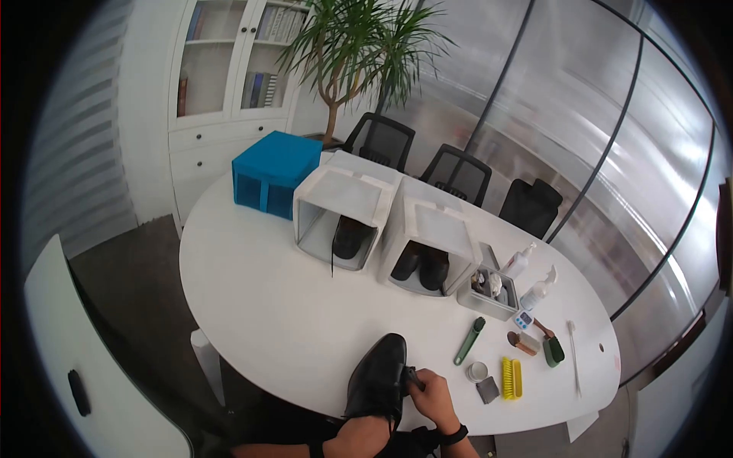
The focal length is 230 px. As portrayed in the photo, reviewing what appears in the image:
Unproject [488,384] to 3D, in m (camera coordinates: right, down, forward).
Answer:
(0.289, 0.384, 0.468)

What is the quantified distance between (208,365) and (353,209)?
56.1 centimetres

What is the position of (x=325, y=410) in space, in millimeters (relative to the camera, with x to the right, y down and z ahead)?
(-95, 320, 337)

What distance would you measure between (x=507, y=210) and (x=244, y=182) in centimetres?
142.6

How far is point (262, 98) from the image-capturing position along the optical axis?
1139 millimetres

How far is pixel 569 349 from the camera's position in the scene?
0.621 m

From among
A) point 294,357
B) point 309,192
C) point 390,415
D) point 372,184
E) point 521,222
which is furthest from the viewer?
point 521,222

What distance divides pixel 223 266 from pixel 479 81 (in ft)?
8.103

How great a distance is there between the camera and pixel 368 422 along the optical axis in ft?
0.939

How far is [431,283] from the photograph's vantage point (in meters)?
0.689

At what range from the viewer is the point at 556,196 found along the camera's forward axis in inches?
47.16

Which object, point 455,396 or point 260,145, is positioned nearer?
point 455,396

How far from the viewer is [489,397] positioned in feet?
1.452

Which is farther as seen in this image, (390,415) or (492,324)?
(492,324)

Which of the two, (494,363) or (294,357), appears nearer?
(294,357)

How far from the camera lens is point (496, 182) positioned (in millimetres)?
1811

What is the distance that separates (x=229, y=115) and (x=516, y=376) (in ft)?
5.588

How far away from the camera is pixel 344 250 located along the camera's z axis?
63.1cm

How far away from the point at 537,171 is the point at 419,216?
1.898 m

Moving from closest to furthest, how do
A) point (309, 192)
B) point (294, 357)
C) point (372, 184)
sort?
1. point (294, 357)
2. point (309, 192)
3. point (372, 184)

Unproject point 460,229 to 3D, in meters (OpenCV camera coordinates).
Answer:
(0.229, -0.021, 0.616)

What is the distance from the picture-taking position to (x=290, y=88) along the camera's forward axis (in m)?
1.148

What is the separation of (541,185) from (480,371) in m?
1.253
